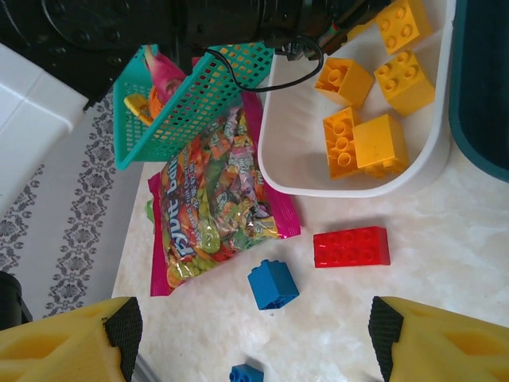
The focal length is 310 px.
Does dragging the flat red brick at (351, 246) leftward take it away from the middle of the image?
no
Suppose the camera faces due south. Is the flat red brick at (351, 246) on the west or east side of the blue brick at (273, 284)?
west
